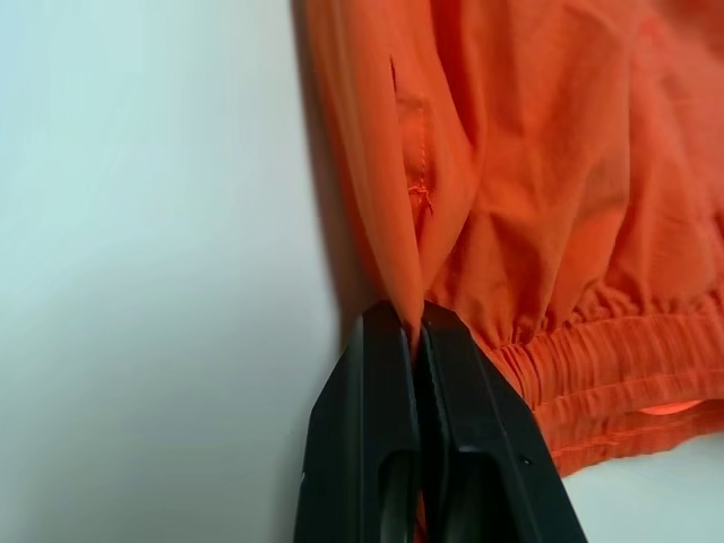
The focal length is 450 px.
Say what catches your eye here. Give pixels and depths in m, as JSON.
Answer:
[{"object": "shorts", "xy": [542, 181], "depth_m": 0.106}]

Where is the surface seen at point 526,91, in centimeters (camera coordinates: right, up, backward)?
(4.2, 4.5, -11.0)

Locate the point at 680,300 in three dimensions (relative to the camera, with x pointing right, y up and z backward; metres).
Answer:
(0.085, -0.008, -0.116)

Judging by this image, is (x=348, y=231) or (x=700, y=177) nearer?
(x=348, y=231)

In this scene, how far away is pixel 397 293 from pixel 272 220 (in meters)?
0.036

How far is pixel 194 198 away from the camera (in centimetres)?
9.3

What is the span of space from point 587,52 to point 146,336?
0.125m

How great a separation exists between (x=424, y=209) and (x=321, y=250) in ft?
0.085

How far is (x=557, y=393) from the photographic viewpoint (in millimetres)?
100

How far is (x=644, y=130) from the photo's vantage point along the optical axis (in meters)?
0.124

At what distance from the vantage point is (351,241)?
0.098 m

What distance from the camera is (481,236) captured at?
0.101 metres

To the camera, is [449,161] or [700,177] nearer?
[449,161]

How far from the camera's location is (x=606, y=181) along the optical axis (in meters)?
0.112

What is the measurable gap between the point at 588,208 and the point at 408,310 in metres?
0.062

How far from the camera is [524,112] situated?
110mm

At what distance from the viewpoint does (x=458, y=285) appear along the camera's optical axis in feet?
0.320
